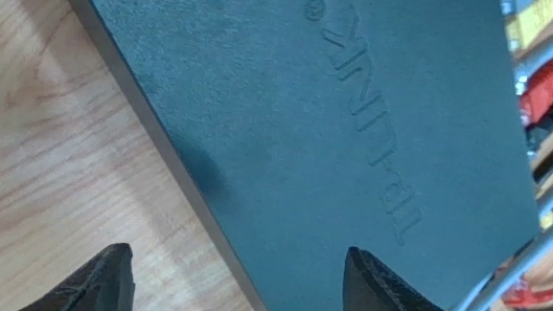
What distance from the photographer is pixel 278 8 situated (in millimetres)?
156

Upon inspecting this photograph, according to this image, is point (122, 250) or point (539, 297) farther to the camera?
point (539, 297)

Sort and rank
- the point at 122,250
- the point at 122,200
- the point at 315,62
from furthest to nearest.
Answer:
the point at 122,200 → the point at 315,62 → the point at 122,250

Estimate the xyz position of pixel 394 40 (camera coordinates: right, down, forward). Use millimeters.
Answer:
(30, -30, 180)

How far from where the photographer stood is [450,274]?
0.758ft

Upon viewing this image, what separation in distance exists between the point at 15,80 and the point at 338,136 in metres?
0.08

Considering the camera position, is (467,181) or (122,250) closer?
(122,250)

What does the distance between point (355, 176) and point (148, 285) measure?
0.07 m

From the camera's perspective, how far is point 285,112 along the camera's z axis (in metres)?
0.17

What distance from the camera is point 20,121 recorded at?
164mm

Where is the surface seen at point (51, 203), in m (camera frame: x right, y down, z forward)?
(-0.060, 0.013, 0.178)

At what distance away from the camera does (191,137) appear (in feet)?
0.52

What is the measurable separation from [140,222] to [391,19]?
9.0 centimetres

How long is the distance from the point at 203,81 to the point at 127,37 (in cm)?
2.1

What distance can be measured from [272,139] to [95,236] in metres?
0.06

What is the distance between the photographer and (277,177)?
0.18 metres

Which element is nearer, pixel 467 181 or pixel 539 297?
pixel 467 181

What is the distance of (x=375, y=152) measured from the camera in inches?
7.53

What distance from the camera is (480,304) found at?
0.26m

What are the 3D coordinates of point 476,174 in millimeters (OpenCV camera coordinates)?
(63, 6, 219)

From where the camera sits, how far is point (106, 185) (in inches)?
7.30

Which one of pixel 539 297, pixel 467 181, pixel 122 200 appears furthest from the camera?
pixel 539 297

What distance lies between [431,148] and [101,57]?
0.10 meters
